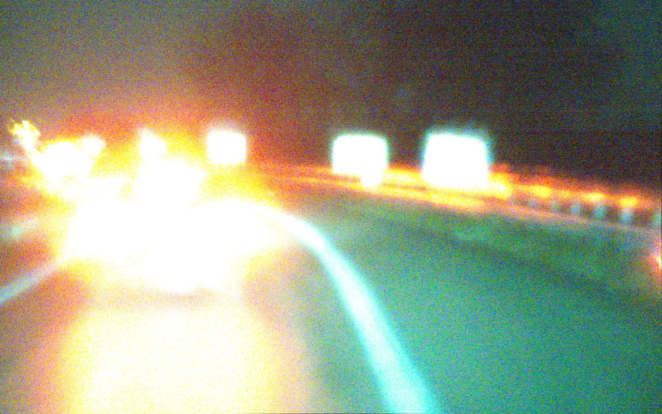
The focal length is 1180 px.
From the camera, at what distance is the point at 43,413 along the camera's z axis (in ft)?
24.7

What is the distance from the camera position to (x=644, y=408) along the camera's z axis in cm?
768

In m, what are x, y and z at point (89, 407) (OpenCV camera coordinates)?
(-1.55, 1.32, 7.64)

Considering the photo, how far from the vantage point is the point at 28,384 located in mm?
8443

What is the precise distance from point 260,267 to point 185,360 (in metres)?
3.39

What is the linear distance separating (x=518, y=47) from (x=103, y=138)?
118 ft

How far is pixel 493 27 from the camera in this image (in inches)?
1464

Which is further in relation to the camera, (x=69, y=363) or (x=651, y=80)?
(x=651, y=80)

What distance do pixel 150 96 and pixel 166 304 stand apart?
164 feet

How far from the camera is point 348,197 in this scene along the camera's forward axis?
133 ft

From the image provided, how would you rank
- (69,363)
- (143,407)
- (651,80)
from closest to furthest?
(143,407)
(69,363)
(651,80)

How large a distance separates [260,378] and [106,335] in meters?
2.44

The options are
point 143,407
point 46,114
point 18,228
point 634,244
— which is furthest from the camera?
point 46,114

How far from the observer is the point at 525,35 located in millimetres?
37245

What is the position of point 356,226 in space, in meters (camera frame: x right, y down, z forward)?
(0.95, 0.80, 40.67)

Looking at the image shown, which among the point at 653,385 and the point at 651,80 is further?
the point at 651,80

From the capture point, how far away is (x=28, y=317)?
39.6ft

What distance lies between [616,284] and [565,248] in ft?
12.8

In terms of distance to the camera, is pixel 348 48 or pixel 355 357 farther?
pixel 348 48

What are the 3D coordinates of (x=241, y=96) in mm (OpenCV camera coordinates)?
(-4108, -4948, 55413)

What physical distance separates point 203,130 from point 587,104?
22.3 meters

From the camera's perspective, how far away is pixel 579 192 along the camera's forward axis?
19988 millimetres

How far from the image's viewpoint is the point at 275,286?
41.7ft
